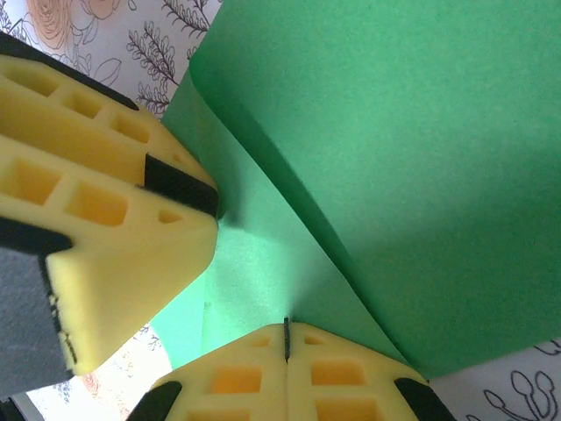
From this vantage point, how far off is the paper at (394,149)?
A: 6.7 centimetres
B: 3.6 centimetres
A
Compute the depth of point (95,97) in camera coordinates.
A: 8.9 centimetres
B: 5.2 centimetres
A
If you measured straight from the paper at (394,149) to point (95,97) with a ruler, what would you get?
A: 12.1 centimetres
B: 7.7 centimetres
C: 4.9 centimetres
B
